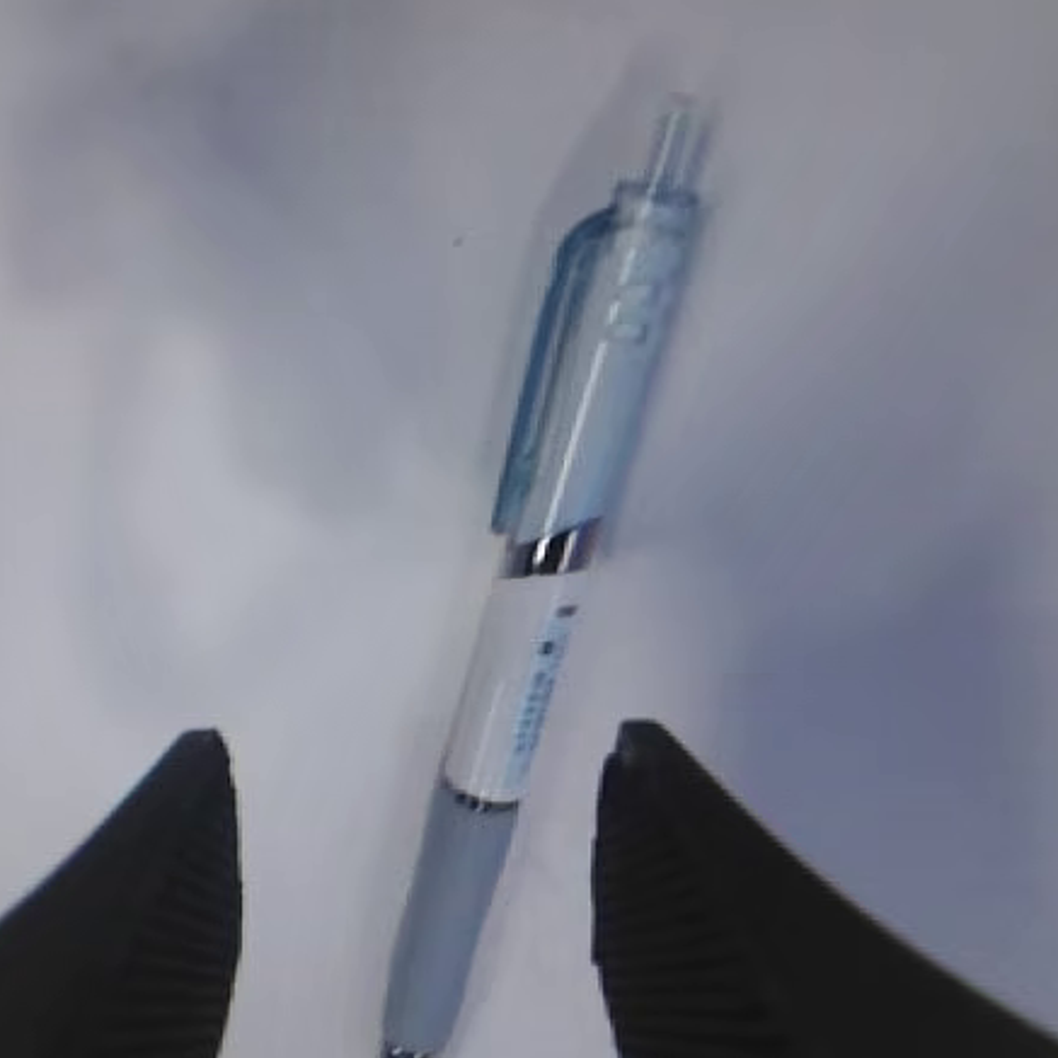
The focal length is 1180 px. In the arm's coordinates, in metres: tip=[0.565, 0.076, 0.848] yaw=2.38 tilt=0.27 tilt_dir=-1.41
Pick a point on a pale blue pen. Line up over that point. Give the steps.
Pale blue pen: pixel (541, 630)
Spot straight below the gripper: (472, 603)
Offset right in the picture ≈ 0.010 m
Offset up in the picture ≈ -0.002 m
Picture right, in the arm's axes = (cos(yaw), sin(yaw)) = (cos(2.38), sin(2.38)) = (-0.724, 0.690)
Picture up, in the arm's axes = (-sin(yaw), cos(yaw)) = (-0.690, -0.724)
Move = offset right × picture right + offset up × picture up = 0.010 × (-0.724, 0.690) + (-0.002) × (-0.690, -0.724) = (-0.006, 0.008) m
New position = tip + move = (0.565, 0.076) + (-0.006, 0.008) = (0.559, 0.084) m
Distance to move = √((-0.006)² + 0.008²) = 0.010 m
Lined up before the move (within 0.02 m)? 0.010 < 0.02, so yes
